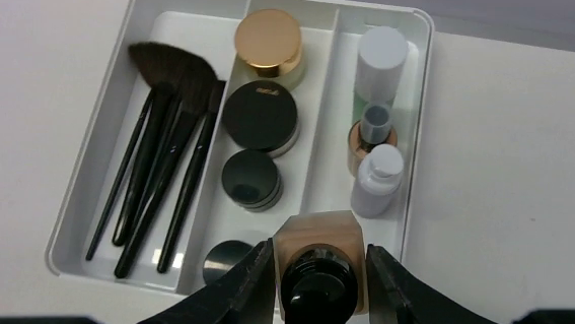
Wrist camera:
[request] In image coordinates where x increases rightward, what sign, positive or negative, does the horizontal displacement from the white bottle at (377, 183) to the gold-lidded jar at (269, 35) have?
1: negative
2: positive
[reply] 1
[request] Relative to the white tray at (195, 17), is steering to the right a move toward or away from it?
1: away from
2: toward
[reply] 1
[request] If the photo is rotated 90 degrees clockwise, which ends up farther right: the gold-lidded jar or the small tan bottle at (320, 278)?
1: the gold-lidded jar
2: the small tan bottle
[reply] 1
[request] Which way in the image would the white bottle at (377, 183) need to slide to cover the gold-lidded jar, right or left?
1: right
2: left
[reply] 2
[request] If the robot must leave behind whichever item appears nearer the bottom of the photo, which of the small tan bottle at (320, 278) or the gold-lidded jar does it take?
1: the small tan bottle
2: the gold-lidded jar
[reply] 2
